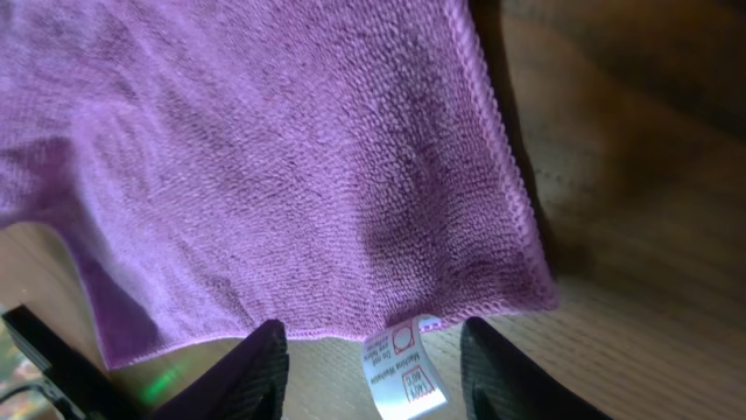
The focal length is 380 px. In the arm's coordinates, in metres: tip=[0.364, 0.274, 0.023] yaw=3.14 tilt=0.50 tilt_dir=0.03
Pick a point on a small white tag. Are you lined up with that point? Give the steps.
Small white tag: pixel (405, 383)
Going straight down, the gripper lands at: (381, 330)
Gap right in the image ≈ 0.010 m
Gap up in the image ≈ -0.006 m
Image right, in the arm's axes = (cos(yaw), sin(yaw)) = (cos(3.14), sin(3.14)) = (-1.000, 0.002)
Image up, in the arm's axes = (-sin(yaw), cos(yaw)) = (-0.002, -1.000)
Move = gap right × image right + gap up × image up = 0.010 × (-1.000, 0.002) + (-0.006) × (-0.002, -1.000) = (-0.010, 0.006) m
Goal = tip + move = (0.364, 0.274) + (-0.010, 0.006) = (0.354, 0.280) m
Length of the move = √((-0.010)² + 0.006²) = 0.012 m
Lined up (within 0.02 m)? 0.012 < 0.02, so yes
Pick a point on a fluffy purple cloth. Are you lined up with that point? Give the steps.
Fluffy purple cloth: pixel (254, 152)
Going straight down, the gripper lands at: (381, 330)
Gap right in the image ≈ -0.062 m
Gap up in the image ≈ 0.034 m
Image right, in the arm's axes = (cos(yaw), sin(yaw)) = (cos(3.14), sin(3.14)) = (-1.000, 0.002)
Image up, in the arm's axes = (-sin(yaw), cos(yaw)) = (-0.002, -1.000)
Move = gap right × image right + gap up × image up = -0.062 × (-1.000, 0.002) + 0.034 × (-0.002, -1.000) = (0.062, -0.034) m
Goal = tip + move = (0.364, 0.274) + (0.062, -0.034) = (0.426, 0.240) m
Length of the move = √(0.062² + (-0.034)²) = 0.071 m
Lined up (within 0.02 m)? 0.071 ≥ 0.02, so no
